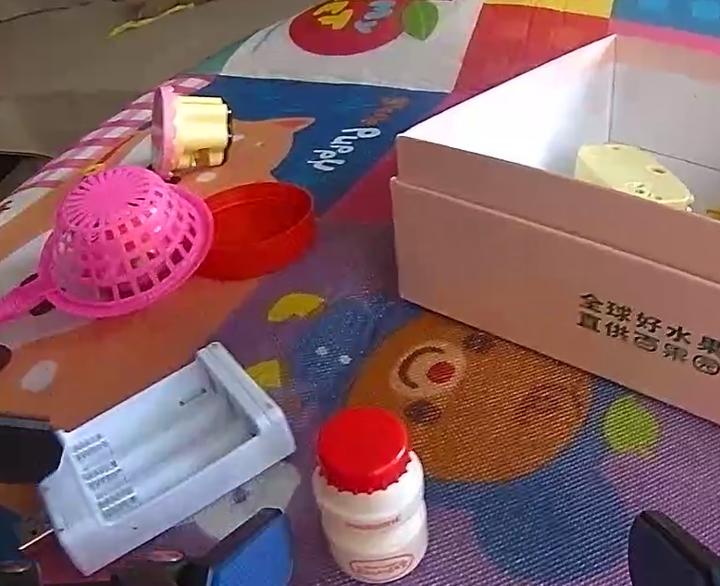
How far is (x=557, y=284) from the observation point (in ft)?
0.708

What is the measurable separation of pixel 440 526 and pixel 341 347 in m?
0.088

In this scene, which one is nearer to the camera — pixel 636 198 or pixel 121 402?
pixel 636 198

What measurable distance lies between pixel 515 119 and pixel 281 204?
117 millimetres

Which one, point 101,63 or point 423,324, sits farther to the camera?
point 101,63

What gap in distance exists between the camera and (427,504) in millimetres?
192

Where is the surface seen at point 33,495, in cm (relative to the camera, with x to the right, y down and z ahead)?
(-11.3, 6.5, 20.8)

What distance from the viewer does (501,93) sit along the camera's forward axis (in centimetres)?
27.6

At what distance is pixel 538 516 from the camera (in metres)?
0.183

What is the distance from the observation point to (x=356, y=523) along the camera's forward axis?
0.156 metres

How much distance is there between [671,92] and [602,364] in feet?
0.669

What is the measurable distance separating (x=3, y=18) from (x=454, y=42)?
211.1 centimetres

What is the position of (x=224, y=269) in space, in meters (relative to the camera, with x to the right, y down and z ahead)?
(-0.060, -0.011, 0.302)

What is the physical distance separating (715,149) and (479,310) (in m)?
0.194

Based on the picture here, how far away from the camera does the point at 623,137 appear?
0.372 meters

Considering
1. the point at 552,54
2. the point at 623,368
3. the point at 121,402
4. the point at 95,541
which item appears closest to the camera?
the point at 95,541

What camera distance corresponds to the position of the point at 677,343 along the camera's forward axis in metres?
0.194

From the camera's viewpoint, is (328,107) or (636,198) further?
(328,107)

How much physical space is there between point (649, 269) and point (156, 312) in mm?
199

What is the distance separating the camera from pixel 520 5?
0.501 m

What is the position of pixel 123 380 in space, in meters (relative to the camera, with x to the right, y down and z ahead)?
(-0.092, 0.032, 0.254)

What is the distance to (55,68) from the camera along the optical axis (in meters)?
1.205

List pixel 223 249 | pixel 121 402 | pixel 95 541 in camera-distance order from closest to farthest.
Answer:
pixel 95 541, pixel 121 402, pixel 223 249
